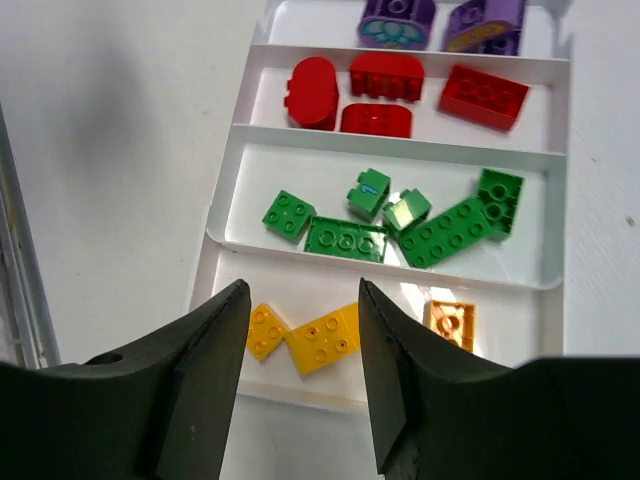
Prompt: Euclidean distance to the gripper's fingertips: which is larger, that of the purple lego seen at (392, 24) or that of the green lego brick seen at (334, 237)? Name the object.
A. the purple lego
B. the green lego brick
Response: A.

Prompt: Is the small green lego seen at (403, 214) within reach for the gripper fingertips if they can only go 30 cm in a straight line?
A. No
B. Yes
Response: B.

